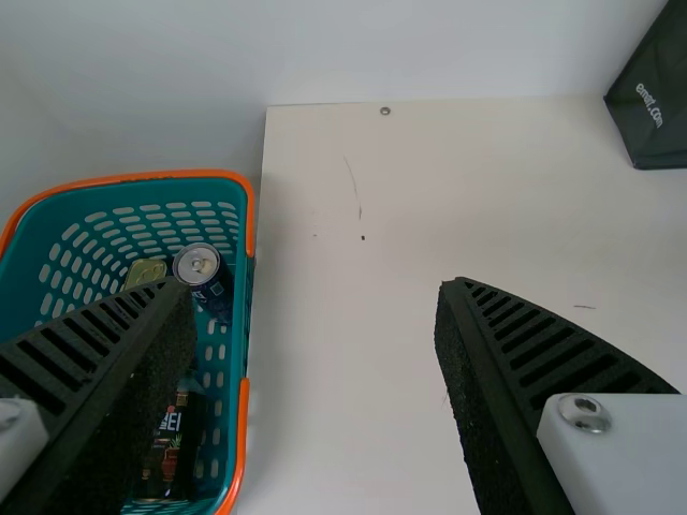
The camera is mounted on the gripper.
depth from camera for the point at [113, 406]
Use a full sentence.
From where the picture was taken, the point at [113, 406] is about 7.4 cm away.
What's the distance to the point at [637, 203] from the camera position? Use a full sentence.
The point at [637, 203] is at a depth of 51.6 cm.
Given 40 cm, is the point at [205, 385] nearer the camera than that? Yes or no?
no
